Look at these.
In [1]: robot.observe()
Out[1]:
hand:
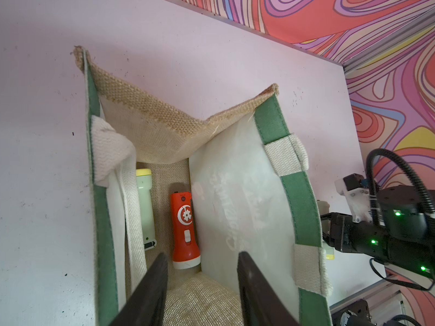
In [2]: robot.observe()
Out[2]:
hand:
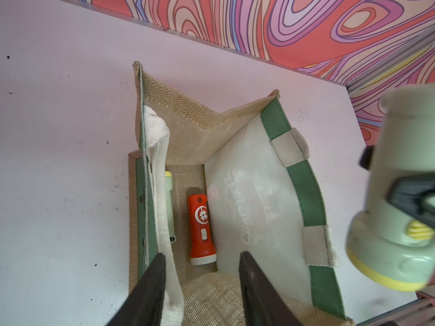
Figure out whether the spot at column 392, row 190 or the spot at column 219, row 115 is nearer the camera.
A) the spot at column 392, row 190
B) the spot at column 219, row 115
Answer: A
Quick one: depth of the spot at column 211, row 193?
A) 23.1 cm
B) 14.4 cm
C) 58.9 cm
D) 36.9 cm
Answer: D
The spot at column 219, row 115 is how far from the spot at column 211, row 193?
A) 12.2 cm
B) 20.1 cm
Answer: B
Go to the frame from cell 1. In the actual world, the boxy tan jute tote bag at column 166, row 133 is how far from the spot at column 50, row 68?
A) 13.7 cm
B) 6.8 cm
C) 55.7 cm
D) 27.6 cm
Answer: D
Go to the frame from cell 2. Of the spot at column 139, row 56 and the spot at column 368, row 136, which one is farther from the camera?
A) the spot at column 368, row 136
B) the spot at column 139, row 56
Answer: A
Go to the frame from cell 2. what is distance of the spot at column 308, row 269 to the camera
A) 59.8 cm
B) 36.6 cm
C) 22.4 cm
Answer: C
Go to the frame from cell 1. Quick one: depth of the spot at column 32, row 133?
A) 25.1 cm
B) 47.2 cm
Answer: A
